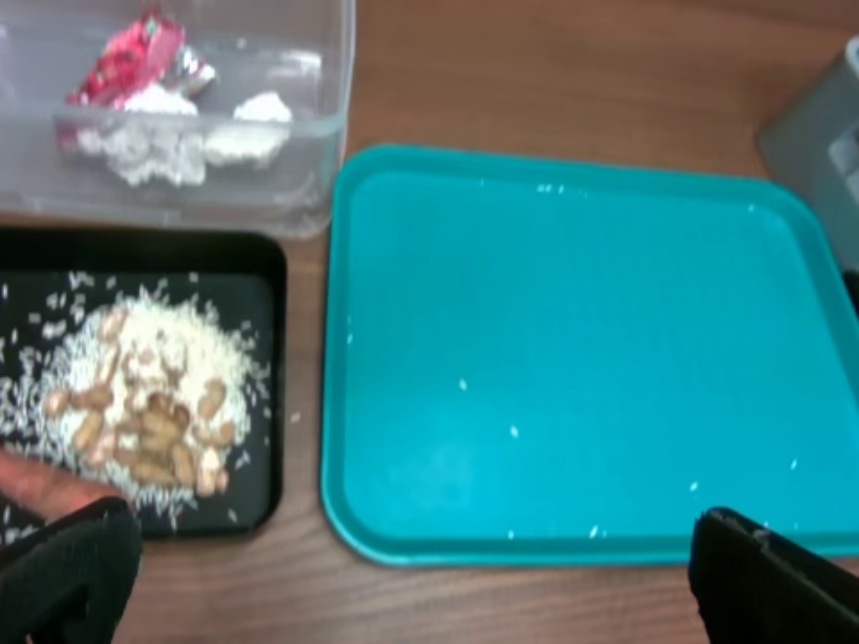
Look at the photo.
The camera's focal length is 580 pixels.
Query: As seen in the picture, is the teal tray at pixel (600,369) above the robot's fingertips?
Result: yes
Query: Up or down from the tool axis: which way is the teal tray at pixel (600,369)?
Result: down
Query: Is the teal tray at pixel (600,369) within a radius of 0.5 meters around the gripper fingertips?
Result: yes
